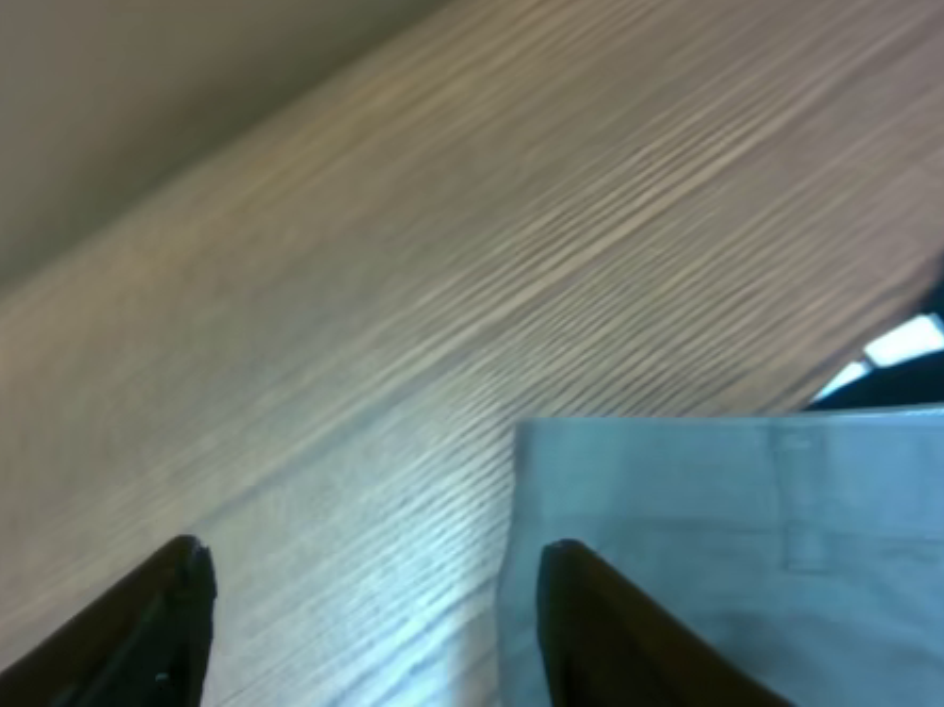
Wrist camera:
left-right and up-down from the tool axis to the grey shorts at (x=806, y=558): 14.9 centimetres to the right / 10.2 centimetres down.
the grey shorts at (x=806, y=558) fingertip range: 21.1 centimetres.
